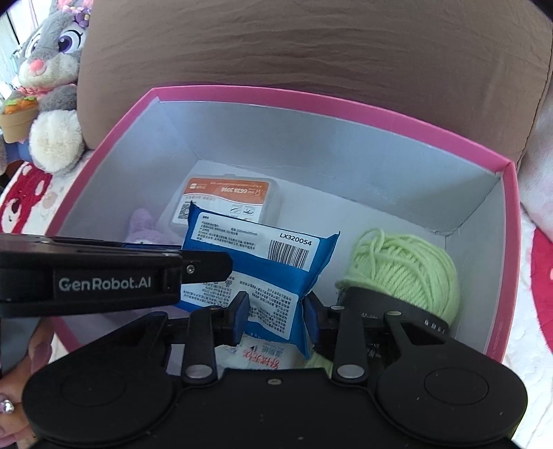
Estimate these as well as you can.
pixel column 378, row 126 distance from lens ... 13 cm
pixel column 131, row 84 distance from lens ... 23 cm
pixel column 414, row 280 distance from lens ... 12 cm
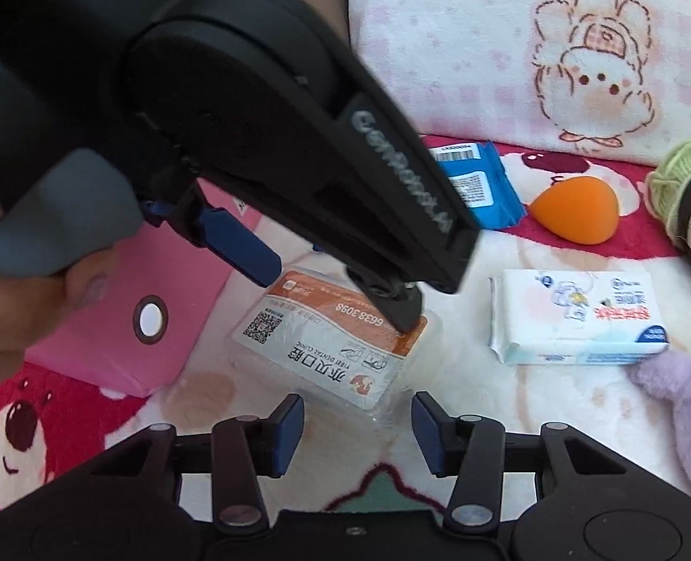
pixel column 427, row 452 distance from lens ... 10 cm
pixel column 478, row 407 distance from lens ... 15 cm
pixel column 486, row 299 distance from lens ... 19 cm
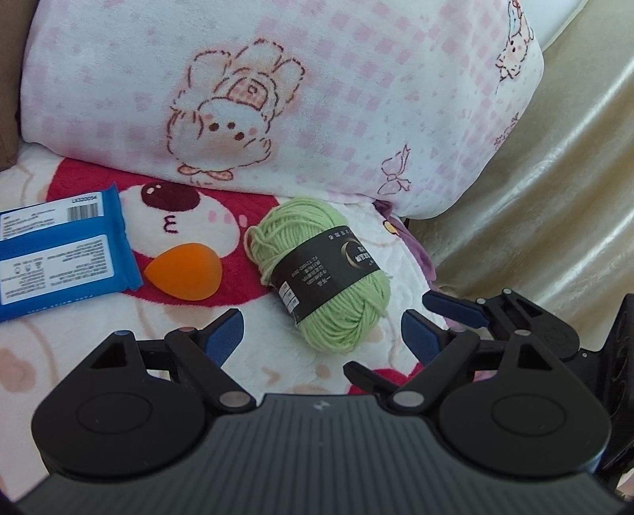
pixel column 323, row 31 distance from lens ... 19 cm
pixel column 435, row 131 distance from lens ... 32 cm
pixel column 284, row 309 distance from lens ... 23 cm
